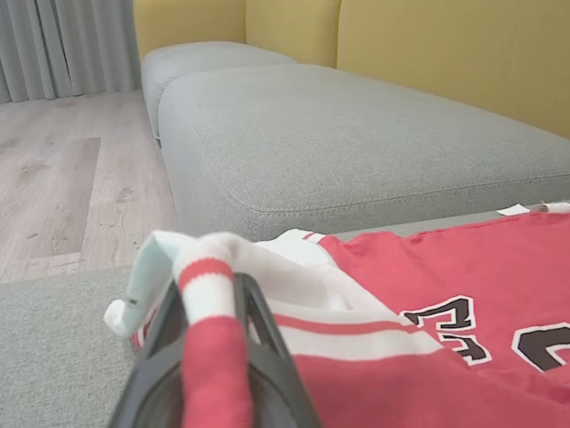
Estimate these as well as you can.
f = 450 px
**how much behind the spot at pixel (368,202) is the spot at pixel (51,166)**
116.6 cm

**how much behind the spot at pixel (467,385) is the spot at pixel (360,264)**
15.9 cm

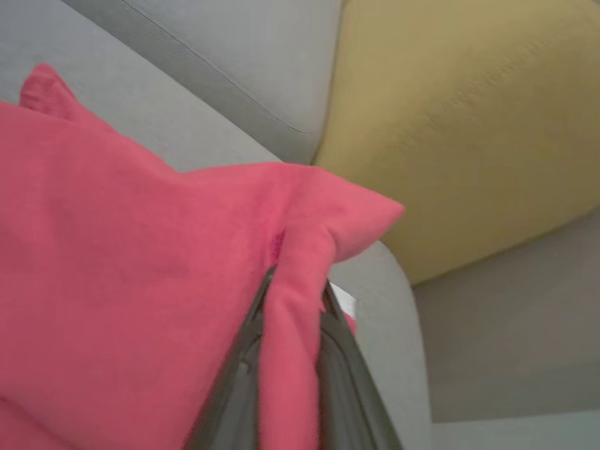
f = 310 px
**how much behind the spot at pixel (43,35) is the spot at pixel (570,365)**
15.0 cm

